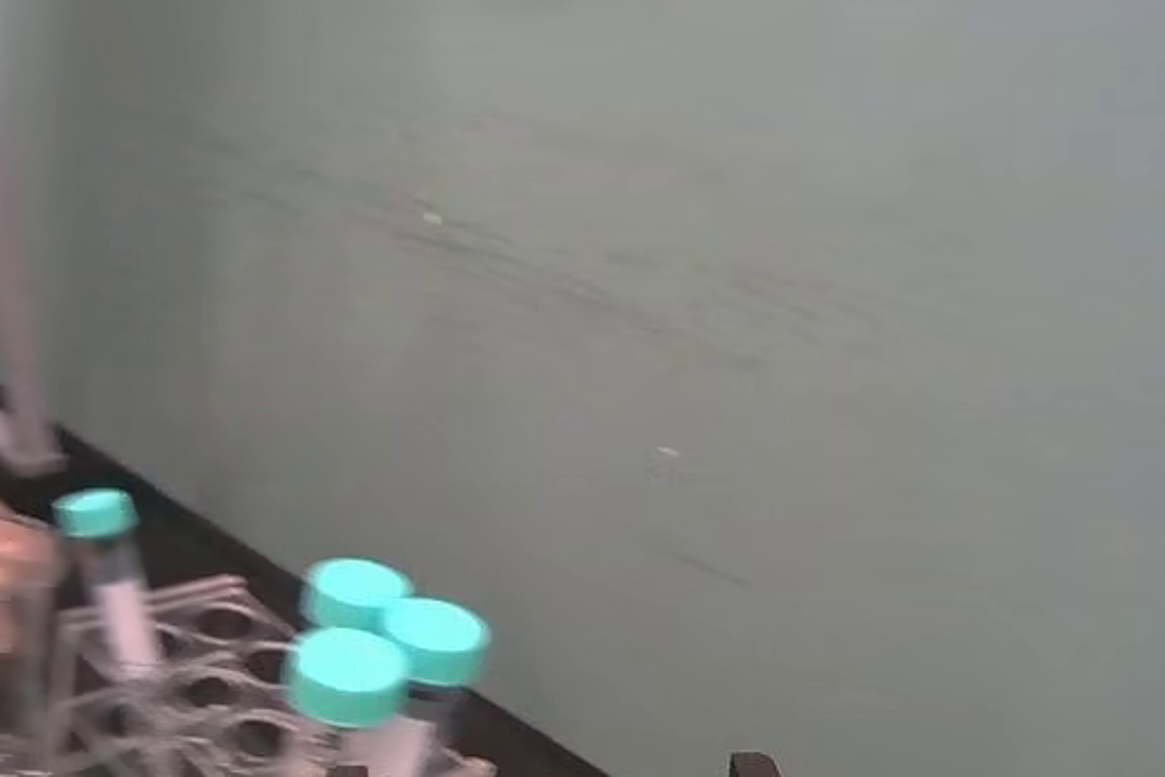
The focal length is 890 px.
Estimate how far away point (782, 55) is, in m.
0.68
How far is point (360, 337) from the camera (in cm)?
98.2
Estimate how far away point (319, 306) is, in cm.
101.2
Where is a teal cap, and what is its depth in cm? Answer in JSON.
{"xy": [348, 671], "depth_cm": 25.7}
